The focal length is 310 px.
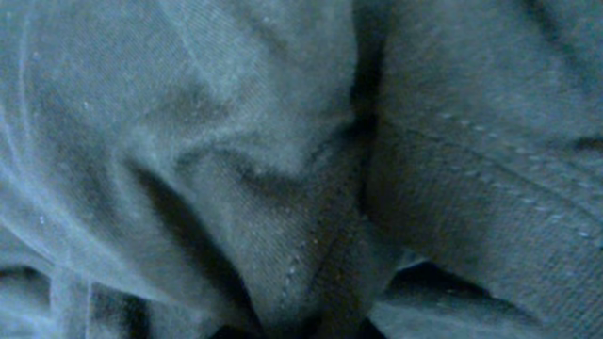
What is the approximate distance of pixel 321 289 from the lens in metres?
0.070

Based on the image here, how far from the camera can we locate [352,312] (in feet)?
0.207
